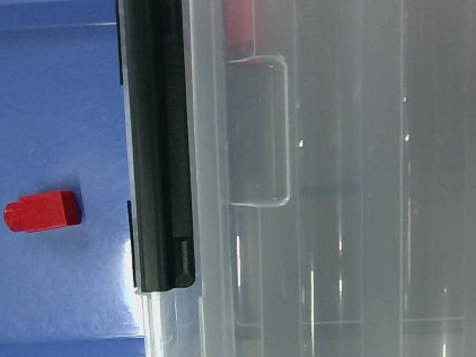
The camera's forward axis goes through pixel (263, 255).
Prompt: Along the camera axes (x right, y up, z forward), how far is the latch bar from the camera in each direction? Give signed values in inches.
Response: (-2.4, 2.6, 12.1)

